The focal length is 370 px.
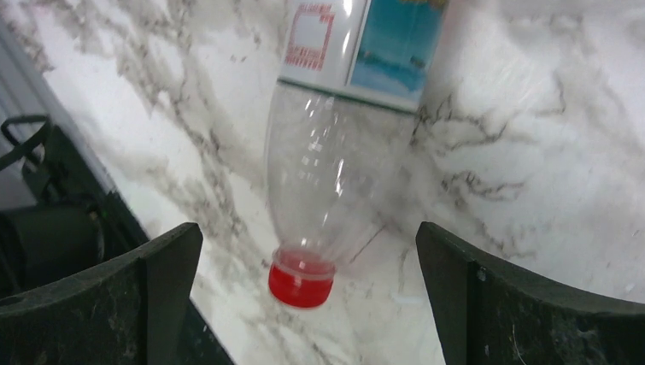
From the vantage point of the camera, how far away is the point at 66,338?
2.83 inches

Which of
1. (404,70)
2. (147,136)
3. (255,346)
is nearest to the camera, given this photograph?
(404,70)

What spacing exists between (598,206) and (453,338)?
97 mm

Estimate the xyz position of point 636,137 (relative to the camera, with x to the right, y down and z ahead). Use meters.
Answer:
(0.126, -0.018, 0.147)

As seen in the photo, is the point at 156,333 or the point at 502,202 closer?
the point at 156,333

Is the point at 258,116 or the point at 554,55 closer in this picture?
the point at 554,55

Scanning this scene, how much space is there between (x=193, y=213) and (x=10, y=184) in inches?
8.93

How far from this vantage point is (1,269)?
0.22m

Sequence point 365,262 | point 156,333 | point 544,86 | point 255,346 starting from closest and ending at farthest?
point 156,333
point 544,86
point 365,262
point 255,346

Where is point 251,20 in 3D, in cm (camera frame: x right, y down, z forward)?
(-4.2, -9.6, 22.0)

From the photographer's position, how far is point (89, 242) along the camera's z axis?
0.28 meters

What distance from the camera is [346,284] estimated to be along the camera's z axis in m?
0.21

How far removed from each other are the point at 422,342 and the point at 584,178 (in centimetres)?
11.2

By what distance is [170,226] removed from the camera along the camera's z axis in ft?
0.89

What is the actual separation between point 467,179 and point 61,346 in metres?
0.16

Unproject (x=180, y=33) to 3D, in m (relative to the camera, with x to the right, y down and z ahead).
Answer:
(-0.094, -0.099, 0.245)

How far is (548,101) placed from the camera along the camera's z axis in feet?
0.52

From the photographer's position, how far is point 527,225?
0.550 feet

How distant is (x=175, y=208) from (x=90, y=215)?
0.08 metres

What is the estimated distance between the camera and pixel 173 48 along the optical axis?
0.25 m

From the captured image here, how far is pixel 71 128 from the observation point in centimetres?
31.0

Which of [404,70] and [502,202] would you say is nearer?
[404,70]

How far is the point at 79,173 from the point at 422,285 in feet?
0.93
